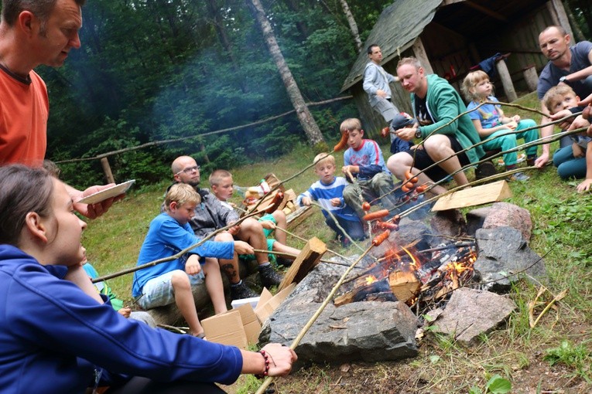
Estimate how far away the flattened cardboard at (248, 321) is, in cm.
341.0
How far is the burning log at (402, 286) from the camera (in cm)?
284.6
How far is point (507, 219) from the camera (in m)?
3.18
